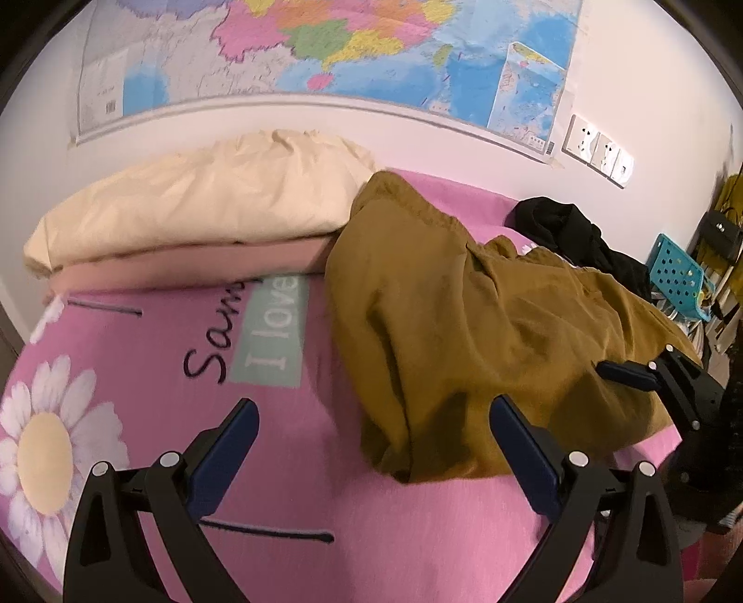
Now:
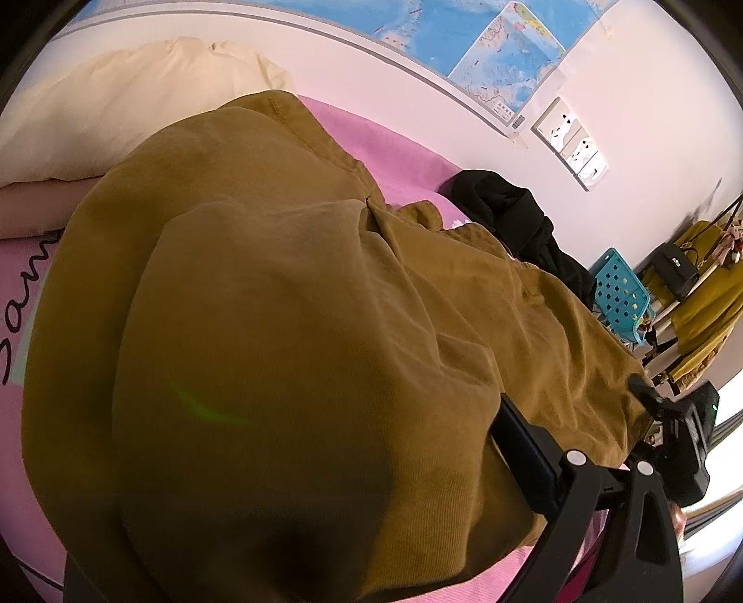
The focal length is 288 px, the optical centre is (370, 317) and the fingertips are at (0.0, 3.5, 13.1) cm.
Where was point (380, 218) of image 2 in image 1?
[482, 259]
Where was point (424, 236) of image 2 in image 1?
[510, 265]
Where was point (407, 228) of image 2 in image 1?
[497, 262]
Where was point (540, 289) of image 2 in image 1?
[597, 286]
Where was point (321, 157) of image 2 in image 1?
[427, 222]
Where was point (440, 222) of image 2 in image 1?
[515, 250]
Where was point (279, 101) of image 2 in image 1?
[391, 183]
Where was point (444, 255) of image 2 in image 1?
[526, 275]
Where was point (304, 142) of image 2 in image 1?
[413, 212]
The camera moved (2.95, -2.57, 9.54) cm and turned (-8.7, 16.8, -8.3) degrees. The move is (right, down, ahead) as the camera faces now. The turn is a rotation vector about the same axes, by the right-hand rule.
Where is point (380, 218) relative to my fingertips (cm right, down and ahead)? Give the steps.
Match in image 1: (482, 259)
Lens distortion: too large to triangulate
Estimated depth: about 15.2 cm
Right of the camera: about 0.5 cm
Down from the camera: about -5.5 cm
Offset = (right, down, depth) - fingertips = (0.5, -5.5, 15.2) - (0.0, 3.5, 13.1) = (0.5, -9.0, 2.1) cm
Between the fingers? no
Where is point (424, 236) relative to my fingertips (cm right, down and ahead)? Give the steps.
Match in image 1: (510, 265)
Lens distortion: too large to triangulate
Estimated depth: about 16.6 cm
Right of the camera: about 3.2 cm
Down from the camera: about -4.9 cm
Offset = (right, down, depth) - fingertips = (3.2, -4.9, 16.6) - (0.0, 3.5, 13.1) = (3.2, -8.4, 3.5) cm
Between the fingers? no
